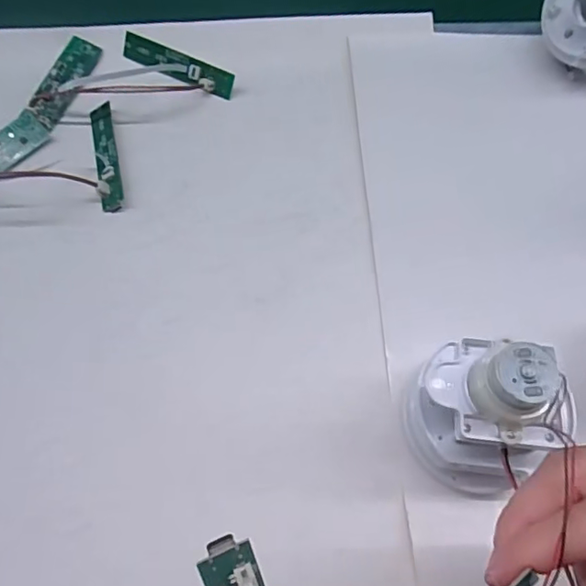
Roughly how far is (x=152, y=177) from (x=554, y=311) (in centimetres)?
25.6

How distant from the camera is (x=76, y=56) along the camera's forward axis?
38.4cm

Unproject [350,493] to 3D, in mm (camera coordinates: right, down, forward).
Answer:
(28, 100, 268)

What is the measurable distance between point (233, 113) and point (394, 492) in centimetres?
26.0

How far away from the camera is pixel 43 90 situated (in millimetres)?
368

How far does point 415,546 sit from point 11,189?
0.313 meters

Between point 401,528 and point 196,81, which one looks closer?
point 401,528

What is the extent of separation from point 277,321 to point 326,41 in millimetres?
214

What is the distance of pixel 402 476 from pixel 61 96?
327 millimetres

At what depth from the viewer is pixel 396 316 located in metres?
0.304

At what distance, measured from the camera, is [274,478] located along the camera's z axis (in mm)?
274

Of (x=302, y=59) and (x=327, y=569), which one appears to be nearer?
(x=327, y=569)

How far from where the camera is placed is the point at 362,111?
1.188ft

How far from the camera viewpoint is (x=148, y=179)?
13.40 inches

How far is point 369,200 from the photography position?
1.095 feet

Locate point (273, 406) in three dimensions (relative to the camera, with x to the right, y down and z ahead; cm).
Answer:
(-1.1, 6.1, 28.9)

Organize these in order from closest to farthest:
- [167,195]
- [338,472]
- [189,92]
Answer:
1. [338,472]
2. [167,195]
3. [189,92]

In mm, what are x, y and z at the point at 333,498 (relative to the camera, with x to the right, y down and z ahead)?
(20, 102, 268)

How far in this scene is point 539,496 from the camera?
0.168 metres

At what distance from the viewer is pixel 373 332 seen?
0.299 m

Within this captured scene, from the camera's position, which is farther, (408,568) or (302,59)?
(302,59)

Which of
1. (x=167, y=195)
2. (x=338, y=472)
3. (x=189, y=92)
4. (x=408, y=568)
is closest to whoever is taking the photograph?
(x=408, y=568)
